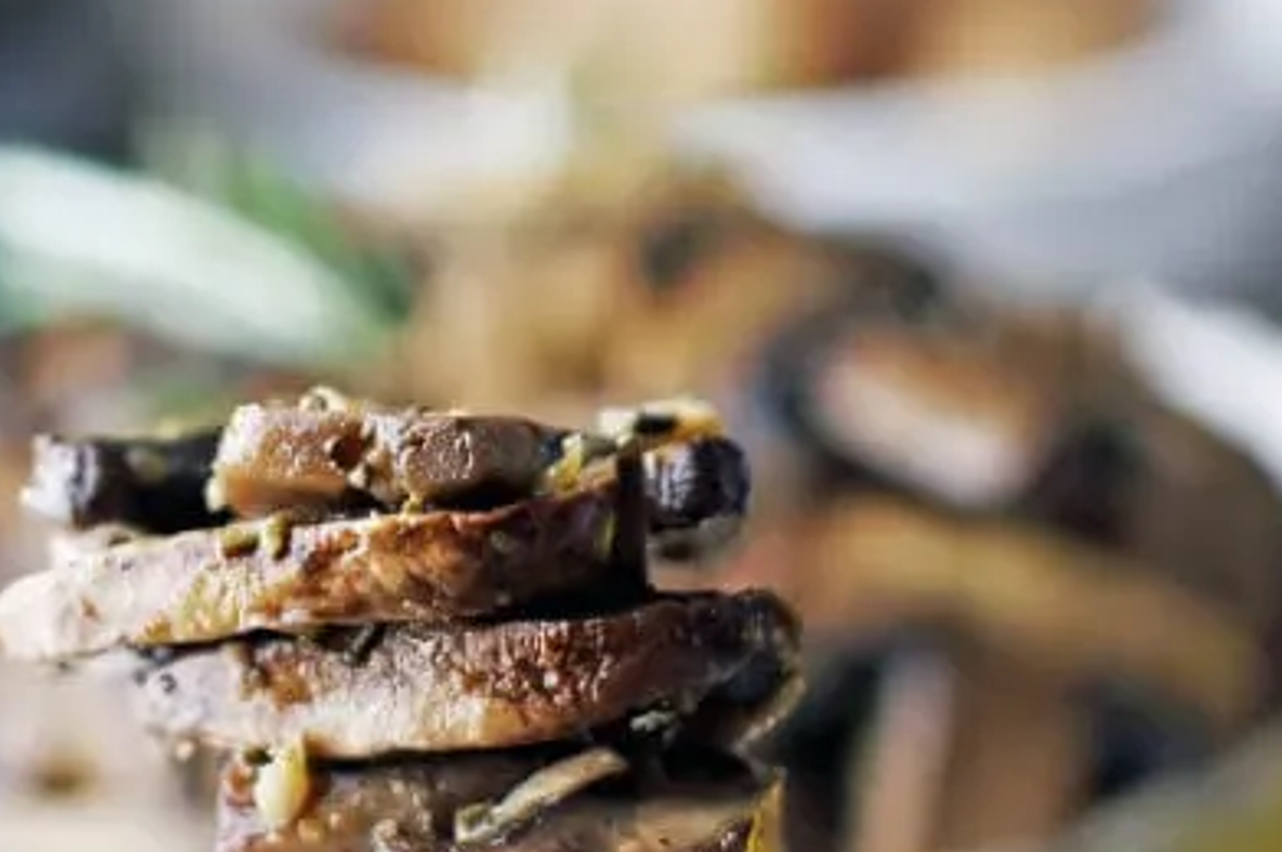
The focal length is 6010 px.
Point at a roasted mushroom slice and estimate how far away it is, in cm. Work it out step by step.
Position in the image: (480, 679)
Edges: (145, 712), (791, 653)
Apparent size = sqrt((791 - 145)^2 + (712 - 653)^2) = 649 px
Real size ≈ 3.7 cm
Depth = focal length * real size / apparent size = 6010 * 3.7 / 649 = 34.3 cm
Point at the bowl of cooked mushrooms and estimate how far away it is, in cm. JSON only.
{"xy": [811, 614], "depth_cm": 46.8}
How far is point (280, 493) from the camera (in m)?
0.345
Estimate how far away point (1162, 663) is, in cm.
47.7
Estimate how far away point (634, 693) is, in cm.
34.2
